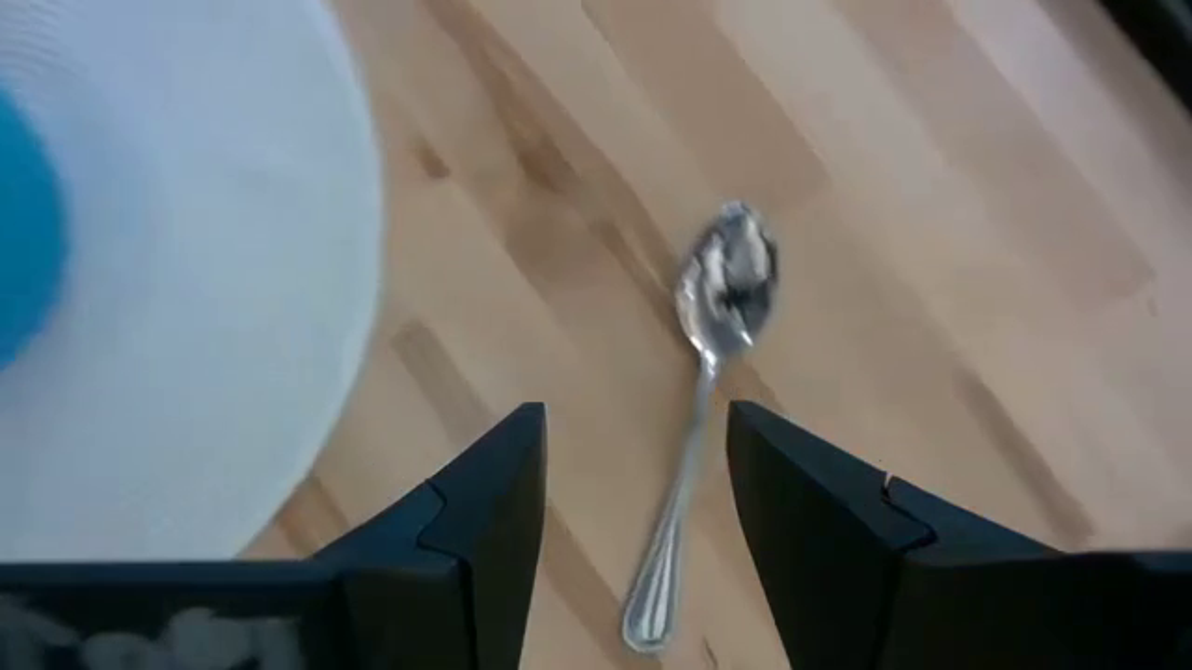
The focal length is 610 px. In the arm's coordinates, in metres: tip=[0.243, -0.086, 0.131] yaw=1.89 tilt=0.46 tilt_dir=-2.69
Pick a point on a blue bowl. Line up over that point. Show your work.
Blue bowl: at (34, 196)
Spot straight below the gripper: (641, 409)
Gap right in the picture ≈ -0.265 m
Gap up in the picture ≈ 0.092 m
Picture right, in the arm's axes = (cos(yaw), sin(yaw)) = (cos(1.89), sin(1.89)) = (-0.314, 0.949)
Picture up, in the arm's axes = (-sin(yaw), cos(yaw)) = (-0.949, -0.314)
Move = gap right × picture right + gap up × picture up = -0.265 × (-0.314, 0.949) + 0.092 × (-0.949, -0.314) = (-0.004, -0.280) m
New position = tip + move = (0.243, -0.086) + (-0.004, -0.280) = (0.239, -0.366) m
Distance to move = √((-0.004)² + (-0.280)²) = 0.280 m
Lined up before moving (within 0.02 m)? 0.280 ≥ 0.02, so no
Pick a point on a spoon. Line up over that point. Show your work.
Spoon: at (731, 270)
Spot straight below the gripper: (641, 409)
Gap right in the picture ≈ 0.037 m
Gap up in the picture ≈ 0.057 m
Picture right, in the arm's axes = (cos(yaw), sin(yaw)) = (cos(1.89), sin(1.89)) = (-0.314, 0.949)
Picture up, in the arm's axes = (-sin(yaw), cos(yaw)) = (-0.949, -0.314)
Move = gap right × picture right + gap up × picture up = 0.037 × (-0.314, 0.949) + 0.057 × (-0.949, -0.314) = (-0.066, 0.017) m
New position = tip + move = (0.243, -0.086) + (-0.066, 0.017) = (0.177, -0.069) m
Distance to move = √((-0.066)² + 0.017²) = 0.068 m
Lined up before moving (within 0.02 m)? 0.068 ≥ 0.02, so no
